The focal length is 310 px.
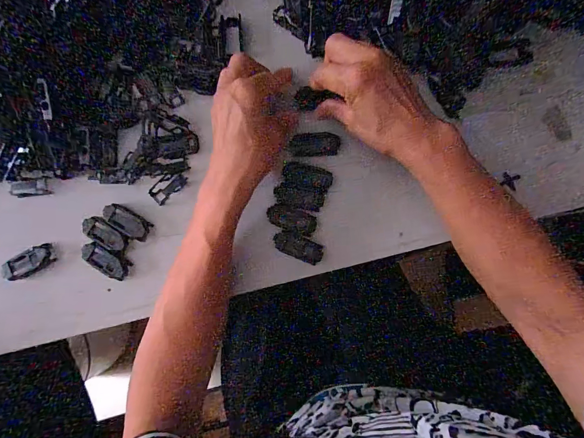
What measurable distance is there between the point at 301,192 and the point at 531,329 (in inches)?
9.73

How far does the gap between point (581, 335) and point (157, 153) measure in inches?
16.59

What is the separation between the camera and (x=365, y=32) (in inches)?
12.53

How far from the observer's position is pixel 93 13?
30.9 cm

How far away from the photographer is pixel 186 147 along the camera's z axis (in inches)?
13.24

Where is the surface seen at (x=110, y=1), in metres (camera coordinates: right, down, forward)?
(-0.180, -0.216, 0.313)

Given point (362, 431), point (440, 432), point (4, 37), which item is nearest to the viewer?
point (440, 432)

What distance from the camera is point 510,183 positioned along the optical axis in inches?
12.72

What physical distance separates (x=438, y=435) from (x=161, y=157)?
1.135ft

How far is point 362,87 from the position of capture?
0.257 meters

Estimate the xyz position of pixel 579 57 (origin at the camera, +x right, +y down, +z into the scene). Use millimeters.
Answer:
(301, -169, 330)

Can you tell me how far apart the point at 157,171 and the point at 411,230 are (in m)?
0.271

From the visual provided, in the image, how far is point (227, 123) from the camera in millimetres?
266

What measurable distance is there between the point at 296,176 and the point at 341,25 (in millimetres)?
160

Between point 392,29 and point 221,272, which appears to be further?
point 392,29

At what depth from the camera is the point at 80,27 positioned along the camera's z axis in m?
0.308

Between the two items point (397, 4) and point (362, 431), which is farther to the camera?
point (397, 4)

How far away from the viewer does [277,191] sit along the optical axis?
12.58 inches

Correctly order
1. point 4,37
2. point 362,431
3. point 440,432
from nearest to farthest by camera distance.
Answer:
1. point 440,432
2. point 362,431
3. point 4,37

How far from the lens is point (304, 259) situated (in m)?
0.320

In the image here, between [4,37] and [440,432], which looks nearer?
[440,432]

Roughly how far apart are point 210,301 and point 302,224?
11.6 centimetres

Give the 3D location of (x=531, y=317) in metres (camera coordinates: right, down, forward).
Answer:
(0.217, 0.089, 0.286)
